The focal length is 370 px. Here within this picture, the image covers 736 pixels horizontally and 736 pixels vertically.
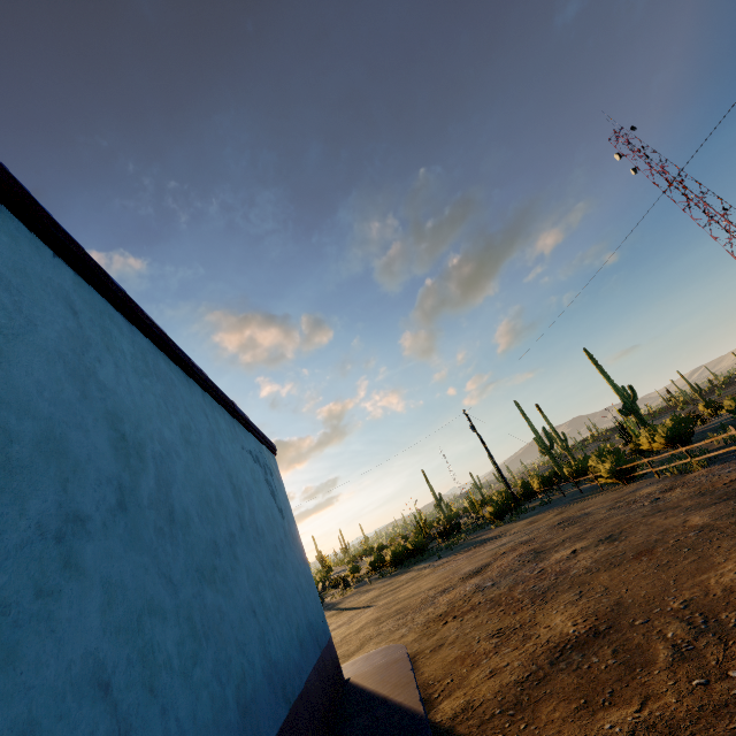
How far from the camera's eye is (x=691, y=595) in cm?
421

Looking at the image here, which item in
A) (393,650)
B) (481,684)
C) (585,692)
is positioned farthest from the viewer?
(393,650)

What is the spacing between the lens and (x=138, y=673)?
2102mm

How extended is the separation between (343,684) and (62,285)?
312 inches

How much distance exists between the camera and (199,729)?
7.96 feet

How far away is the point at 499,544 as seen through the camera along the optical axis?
15789 mm

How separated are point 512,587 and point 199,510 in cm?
736

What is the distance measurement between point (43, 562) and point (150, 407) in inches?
75.3

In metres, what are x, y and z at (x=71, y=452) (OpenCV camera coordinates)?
(-1.82, 0.52, 2.26)

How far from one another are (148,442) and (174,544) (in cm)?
90

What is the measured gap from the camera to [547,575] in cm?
768

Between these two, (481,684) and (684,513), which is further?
(684,513)

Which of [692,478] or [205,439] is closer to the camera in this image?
[205,439]

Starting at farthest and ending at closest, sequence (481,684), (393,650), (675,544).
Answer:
(393,650), (675,544), (481,684)

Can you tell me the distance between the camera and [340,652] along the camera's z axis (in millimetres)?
9797

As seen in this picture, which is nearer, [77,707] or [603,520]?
[77,707]

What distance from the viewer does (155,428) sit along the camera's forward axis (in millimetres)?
3484

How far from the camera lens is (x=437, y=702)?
4.67 metres

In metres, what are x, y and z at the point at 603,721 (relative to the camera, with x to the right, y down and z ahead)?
(1.90, 2.86, 2.97)

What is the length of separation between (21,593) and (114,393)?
1.68 m

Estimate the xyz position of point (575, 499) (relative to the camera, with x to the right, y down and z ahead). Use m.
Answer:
(11.90, 7.55, 21.09)

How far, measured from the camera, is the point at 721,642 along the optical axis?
3.22 meters

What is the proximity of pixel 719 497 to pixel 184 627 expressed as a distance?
33.9 feet
